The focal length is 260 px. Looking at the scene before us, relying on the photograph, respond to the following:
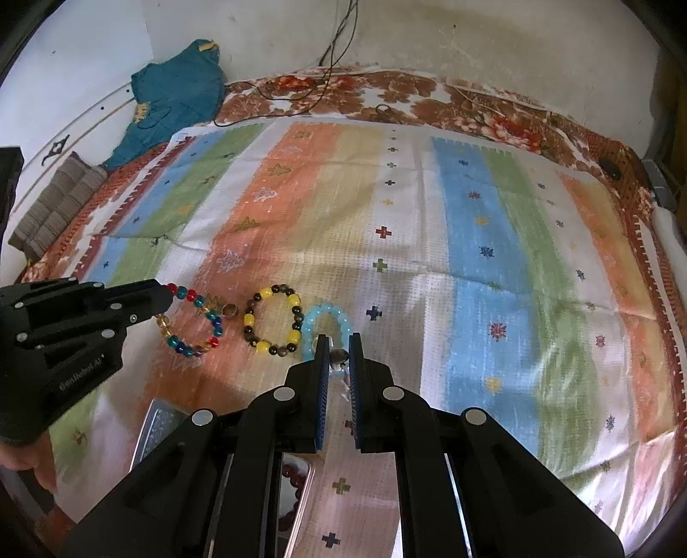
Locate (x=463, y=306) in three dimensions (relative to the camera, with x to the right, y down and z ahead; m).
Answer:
(0.130, 0.028, 0.261)

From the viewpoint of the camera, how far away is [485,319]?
25.3 centimetres

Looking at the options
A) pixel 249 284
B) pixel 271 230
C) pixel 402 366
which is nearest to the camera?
pixel 402 366

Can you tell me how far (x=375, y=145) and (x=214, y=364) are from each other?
0.460 metres

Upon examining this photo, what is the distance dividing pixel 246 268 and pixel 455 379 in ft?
0.870

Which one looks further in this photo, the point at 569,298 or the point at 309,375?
the point at 569,298

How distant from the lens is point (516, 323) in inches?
9.77

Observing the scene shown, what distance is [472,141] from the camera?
496 millimetres

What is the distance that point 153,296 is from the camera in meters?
0.131

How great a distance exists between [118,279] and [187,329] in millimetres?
190

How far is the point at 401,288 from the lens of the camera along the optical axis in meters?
0.279

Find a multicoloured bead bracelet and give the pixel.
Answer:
(192, 321)

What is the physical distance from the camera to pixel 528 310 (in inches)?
10.09

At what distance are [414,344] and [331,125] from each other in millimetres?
506

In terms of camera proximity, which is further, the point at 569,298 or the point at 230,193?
the point at 230,193

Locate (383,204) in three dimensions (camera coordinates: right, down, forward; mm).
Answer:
(56, -106, 356)

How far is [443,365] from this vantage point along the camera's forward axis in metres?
0.232

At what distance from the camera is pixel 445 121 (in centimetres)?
54.6
